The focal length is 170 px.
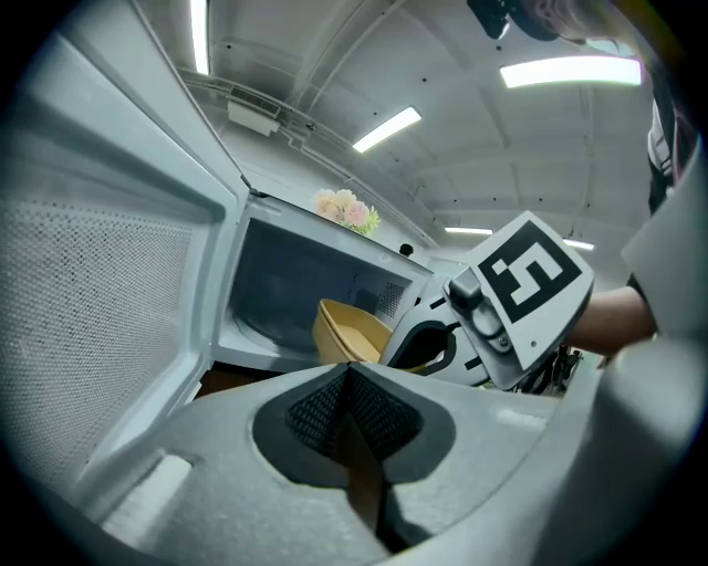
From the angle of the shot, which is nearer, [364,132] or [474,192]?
[364,132]

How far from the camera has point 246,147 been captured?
7.503 ft

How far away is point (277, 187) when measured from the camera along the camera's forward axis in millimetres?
2779

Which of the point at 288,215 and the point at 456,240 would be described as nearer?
the point at 288,215

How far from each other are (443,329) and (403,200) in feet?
14.13

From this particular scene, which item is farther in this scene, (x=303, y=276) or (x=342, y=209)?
(x=303, y=276)

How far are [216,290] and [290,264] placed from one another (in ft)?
0.94

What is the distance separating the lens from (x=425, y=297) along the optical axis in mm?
312

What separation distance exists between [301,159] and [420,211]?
3.17m

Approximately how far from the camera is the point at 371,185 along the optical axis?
3.29m

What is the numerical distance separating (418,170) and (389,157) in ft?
2.34

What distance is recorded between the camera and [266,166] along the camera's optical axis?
101.21 inches

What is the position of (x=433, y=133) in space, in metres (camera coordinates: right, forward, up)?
(1.398, 2.165, 2.567)

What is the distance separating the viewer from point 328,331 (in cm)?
18.9

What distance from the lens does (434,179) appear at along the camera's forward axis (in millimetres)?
3301

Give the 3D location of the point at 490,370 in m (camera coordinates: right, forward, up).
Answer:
(0.099, 0.091, -0.065)

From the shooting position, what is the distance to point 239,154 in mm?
2272
